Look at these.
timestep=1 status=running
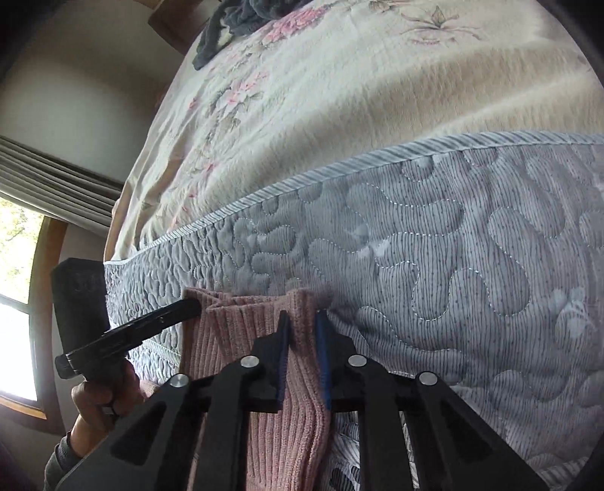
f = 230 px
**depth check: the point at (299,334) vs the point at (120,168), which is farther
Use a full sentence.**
Ranking the point at (299,334) and the point at (120,168) by depth, the farther comes out as the point at (120,168).

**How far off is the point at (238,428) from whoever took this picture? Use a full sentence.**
From the lens, the point at (238,428) is about 4.8 centimeters away.

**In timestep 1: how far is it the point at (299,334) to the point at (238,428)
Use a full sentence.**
The straight-line distance between the point at (299,334) and the point at (238,428) is 6.8 centimeters.

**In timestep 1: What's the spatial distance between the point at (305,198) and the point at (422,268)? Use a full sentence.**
The point at (422,268) lies at a distance from the point at (305,198) of about 8.4 centimeters.

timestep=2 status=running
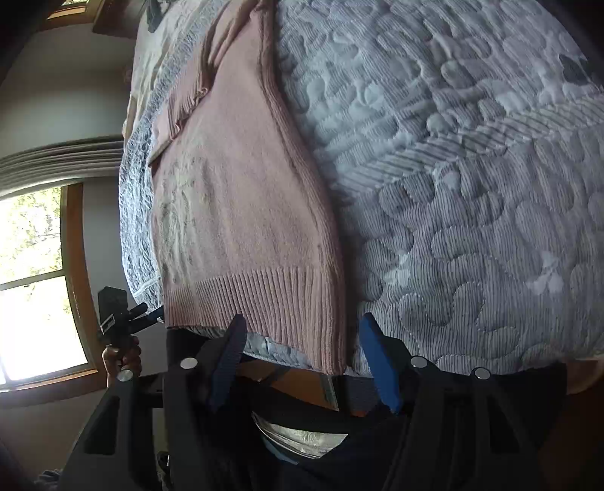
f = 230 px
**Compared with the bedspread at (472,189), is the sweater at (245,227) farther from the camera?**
Yes.

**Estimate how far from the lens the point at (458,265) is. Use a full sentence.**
Relative to the camera, the point at (458,265) sits at a depth of 9.2 centimeters.

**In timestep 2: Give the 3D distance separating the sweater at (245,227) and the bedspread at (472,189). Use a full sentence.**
The distance from the sweater at (245,227) to the bedspread at (472,189) is 18.7 centimeters.

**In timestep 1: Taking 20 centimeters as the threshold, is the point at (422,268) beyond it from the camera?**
No.

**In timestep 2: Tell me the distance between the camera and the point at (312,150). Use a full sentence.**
The camera's distance to the point at (312,150) comes out to 14.5 centimeters.

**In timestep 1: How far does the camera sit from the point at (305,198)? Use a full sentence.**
The estimated depth of the point at (305,198) from the camera is 14.3 centimeters.

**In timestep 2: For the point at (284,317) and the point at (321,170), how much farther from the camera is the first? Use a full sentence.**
With the point at (321,170) set to zero depth, the point at (284,317) sits at 5.6 centimeters.

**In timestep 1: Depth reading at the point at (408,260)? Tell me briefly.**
The point at (408,260) sits 9.5 centimeters from the camera.

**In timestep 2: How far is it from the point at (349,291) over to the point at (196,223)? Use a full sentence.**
distance from the point at (349,291) to the point at (196,223) is roughly 23.2 centimeters

